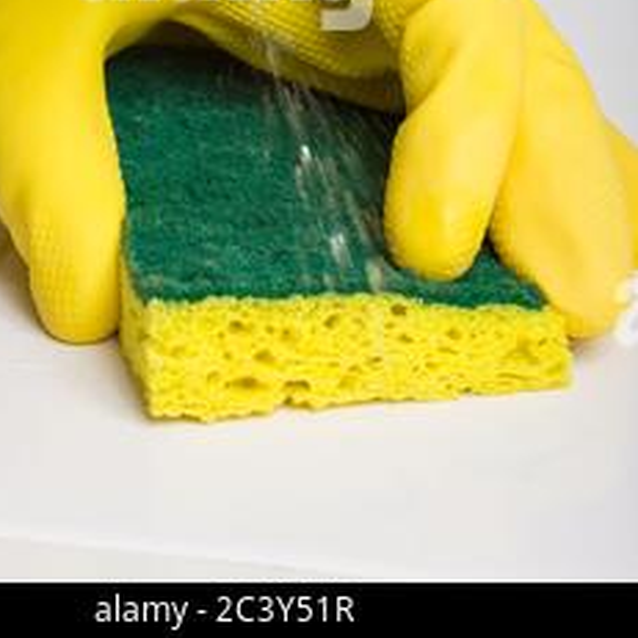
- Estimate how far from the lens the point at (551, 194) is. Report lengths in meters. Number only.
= 0.754
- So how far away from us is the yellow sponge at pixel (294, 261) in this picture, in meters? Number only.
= 0.747
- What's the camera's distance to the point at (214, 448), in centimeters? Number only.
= 73.3
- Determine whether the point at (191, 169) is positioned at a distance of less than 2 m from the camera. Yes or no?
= yes
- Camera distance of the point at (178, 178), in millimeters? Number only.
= 776
